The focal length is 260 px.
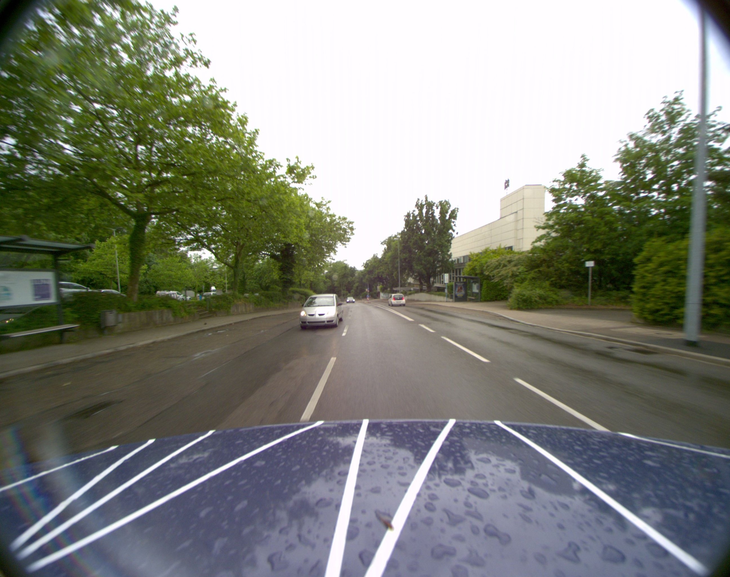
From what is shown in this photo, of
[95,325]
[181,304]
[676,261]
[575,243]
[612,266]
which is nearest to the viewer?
[676,261]

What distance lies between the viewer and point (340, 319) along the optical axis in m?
13.3

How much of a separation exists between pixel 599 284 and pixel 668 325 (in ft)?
32.7

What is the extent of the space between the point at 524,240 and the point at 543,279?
18.9 meters

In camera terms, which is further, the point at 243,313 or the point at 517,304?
the point at 243,313

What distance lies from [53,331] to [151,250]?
1225 cm

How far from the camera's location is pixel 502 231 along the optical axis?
3745cm

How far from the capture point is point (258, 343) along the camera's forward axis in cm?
902

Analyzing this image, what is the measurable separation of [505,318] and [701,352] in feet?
25.3

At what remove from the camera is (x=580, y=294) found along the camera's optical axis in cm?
1666

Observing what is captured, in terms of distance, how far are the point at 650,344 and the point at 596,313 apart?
7.72 metres

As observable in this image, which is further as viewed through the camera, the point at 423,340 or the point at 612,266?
the point at 612,266

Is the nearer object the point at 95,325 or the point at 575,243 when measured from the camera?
the point at 95,325

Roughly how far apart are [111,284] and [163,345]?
1963 inches

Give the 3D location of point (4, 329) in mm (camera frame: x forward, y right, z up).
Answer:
(7039, -9938, -1038)

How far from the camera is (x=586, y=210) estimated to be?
60.8 feet

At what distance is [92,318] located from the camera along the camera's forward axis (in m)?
9.08

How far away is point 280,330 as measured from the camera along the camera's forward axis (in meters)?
12.1

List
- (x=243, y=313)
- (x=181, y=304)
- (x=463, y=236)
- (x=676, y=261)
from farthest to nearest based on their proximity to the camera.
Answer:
1. (x=463, y=236)
2. (x=243, y=313)
3. (x=181, y=304)
4. (x=676, y=261)

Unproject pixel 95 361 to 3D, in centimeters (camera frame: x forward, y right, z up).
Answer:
(681, -719, -185)

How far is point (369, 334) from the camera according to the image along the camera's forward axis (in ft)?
32.6

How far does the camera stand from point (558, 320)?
12.0 metres

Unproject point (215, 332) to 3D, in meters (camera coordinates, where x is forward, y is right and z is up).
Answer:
(11.81, -6.96, -1.87)
